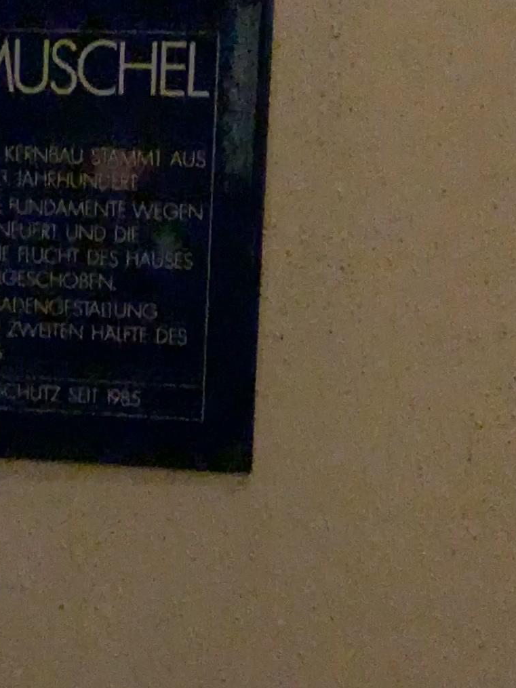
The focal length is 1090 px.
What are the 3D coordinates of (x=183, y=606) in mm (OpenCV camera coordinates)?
(-44, 155, 638)

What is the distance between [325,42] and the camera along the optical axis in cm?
61

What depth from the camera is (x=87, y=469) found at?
640mm

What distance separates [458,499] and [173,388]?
17 centimetres

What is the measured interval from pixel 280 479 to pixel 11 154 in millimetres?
245

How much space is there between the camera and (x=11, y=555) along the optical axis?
0.65m

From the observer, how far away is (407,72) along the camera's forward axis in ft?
1.98

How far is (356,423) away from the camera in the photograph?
0.62 metres

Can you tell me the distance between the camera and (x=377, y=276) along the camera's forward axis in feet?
2.01

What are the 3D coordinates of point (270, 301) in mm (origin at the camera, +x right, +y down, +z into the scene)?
(7, -24, 624)

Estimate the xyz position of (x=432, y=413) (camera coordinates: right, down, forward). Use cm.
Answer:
(10, 4, 61)

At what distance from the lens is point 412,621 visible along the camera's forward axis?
2.04 ft

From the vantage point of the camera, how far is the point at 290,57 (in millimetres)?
612

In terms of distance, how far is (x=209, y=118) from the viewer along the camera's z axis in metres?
0.61
